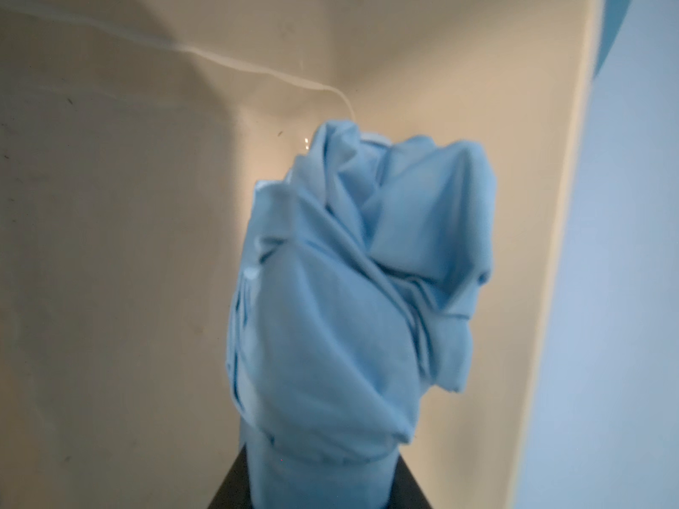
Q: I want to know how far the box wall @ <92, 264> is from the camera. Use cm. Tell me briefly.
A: Approximately 12.9 centimetres.
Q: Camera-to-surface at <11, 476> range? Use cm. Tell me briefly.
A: Estimated at 11.9 centimetres.
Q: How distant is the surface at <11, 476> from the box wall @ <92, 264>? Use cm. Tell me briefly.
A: roughly 10.2 centimetres
